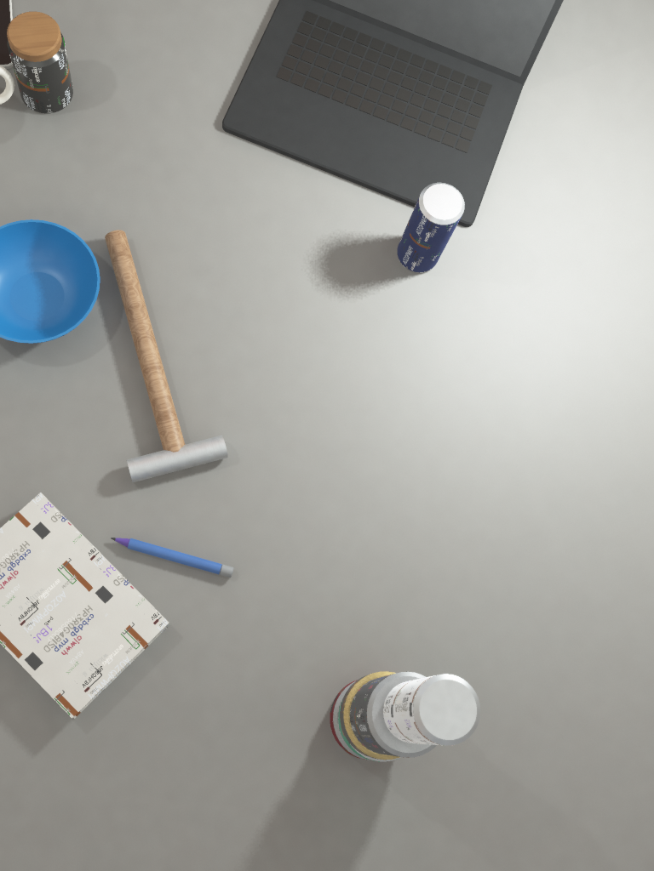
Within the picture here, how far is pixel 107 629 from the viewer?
106.8cm

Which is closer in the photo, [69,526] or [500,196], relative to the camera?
[69,526]

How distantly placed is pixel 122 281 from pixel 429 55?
518 mm

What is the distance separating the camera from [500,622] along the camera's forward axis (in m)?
1.152

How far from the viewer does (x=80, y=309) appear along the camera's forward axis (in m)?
1.171

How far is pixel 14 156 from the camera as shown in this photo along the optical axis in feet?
4.047

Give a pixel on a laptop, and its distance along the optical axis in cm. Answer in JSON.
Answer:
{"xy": [392, 89], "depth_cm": 131.5}

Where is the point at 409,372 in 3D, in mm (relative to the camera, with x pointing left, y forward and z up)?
(-99, 1223, 77)

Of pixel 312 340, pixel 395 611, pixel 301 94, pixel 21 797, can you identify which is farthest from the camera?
pixel 301 94

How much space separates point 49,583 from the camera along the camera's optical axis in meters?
1.073

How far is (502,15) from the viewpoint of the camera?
1282 mm

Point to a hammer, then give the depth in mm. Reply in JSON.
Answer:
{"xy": [155, 378], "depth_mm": 1152}

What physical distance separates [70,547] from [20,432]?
15.2 centimetres

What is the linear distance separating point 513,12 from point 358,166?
0.274 metres

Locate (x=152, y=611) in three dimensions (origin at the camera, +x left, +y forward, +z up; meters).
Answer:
(0.186, 1.079, -0.187)

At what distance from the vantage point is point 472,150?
1306 millimetres

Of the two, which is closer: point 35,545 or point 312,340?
point 35,545

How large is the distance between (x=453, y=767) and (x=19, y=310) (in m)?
0.713

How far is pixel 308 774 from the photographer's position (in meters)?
1.080
